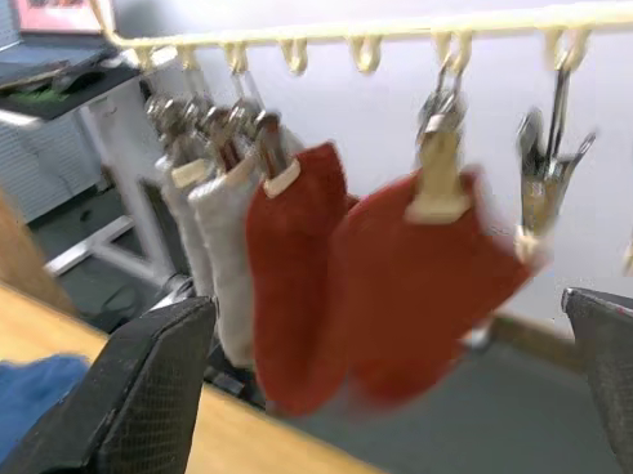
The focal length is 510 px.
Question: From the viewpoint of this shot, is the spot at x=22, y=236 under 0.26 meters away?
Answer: no

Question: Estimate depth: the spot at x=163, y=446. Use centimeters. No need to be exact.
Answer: 8 centimeters.

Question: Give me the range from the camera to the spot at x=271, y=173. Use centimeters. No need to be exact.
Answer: I'd estimate 27 centimeters.

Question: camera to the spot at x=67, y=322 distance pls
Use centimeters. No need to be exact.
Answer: The depth is 46 centimeters.

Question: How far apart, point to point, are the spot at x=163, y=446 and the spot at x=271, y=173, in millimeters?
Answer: Estimated: 203 millimeters.

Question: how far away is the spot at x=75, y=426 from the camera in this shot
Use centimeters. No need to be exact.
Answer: Estimated at 6 centimeters.

